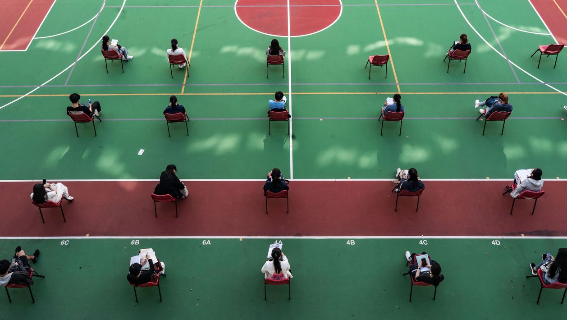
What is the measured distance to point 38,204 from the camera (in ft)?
36.2

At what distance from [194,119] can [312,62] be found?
16.3 ft

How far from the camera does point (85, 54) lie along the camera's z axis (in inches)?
664

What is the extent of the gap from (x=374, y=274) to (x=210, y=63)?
9.85 metres

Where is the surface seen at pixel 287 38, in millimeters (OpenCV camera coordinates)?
(169, -4782, 17542)

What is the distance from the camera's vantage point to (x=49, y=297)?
10.1m

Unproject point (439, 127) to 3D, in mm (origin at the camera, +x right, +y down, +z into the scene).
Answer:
(4895, -1027, 14007)

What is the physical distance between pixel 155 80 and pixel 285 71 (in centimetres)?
462

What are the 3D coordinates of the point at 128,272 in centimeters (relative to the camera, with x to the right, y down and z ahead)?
(-369, 266, 1060)

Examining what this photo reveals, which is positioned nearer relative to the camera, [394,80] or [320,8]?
[394,80]

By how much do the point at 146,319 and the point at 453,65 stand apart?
43.4ft

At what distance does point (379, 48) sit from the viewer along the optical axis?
55.6 ft

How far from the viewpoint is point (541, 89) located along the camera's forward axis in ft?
50.1

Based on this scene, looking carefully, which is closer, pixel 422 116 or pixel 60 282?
pixel 60 282

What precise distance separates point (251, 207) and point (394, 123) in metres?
5.53

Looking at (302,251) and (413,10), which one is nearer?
(302,251)

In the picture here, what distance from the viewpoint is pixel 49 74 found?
1603cm

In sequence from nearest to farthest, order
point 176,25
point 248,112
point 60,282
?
point 60,282
point 248,112
point 176,25

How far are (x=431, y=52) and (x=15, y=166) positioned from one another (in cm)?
1450

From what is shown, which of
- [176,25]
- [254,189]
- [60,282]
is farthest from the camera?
[176,25]

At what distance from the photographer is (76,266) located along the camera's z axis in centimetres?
1069

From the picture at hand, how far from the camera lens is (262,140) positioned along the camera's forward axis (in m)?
13.7

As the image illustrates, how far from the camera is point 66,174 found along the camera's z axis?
12759 millimetres
